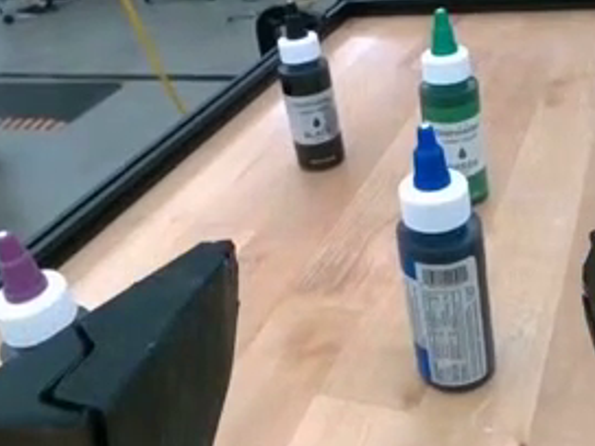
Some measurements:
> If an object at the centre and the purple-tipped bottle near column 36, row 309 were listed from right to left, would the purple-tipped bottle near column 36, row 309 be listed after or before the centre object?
after
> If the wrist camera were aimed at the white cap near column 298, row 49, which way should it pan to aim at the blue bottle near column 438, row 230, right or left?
right
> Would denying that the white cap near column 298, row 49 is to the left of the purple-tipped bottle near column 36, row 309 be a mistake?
no
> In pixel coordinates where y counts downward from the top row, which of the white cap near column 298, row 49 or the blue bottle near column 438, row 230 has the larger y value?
the blue bottle
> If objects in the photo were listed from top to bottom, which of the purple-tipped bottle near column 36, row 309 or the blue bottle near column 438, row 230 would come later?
the purple-tipped bottle
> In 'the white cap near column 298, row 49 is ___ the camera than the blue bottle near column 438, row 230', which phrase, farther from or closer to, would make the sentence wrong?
closer to
